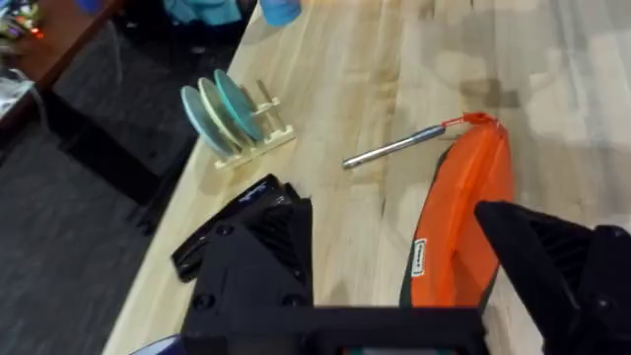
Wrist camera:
What depth does the camera see point (x=581, y=177) at?
Answer: The depth is 404 mm.
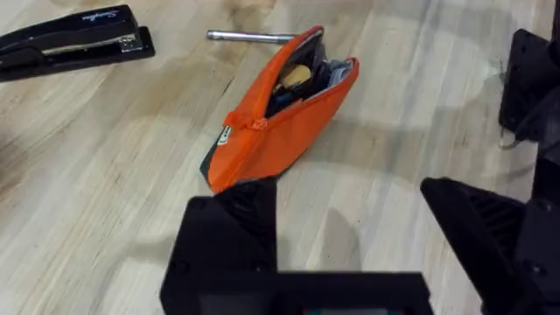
What depth does the camera see point (x=507, y=29) at?
Answer: The depth is 548 mm.
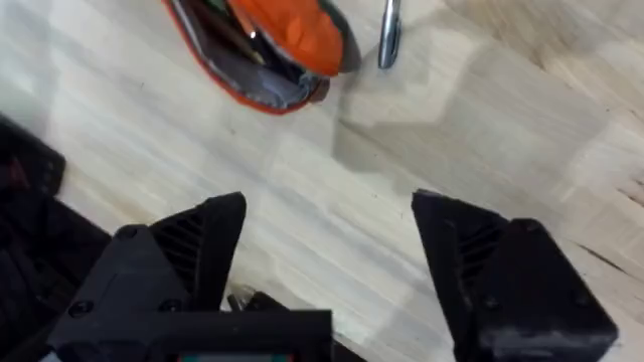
What depth does the camera see point (x=57, y=88) at?
Answer: The depth is 437 mm.
